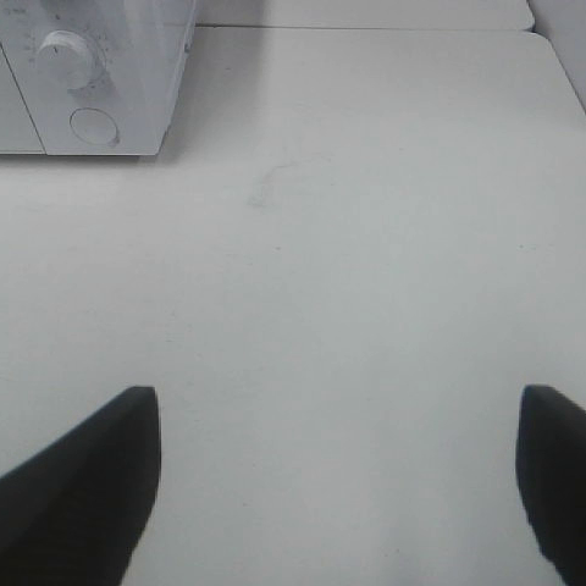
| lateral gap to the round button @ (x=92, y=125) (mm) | 190 left |
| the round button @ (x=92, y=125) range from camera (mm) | 487 |
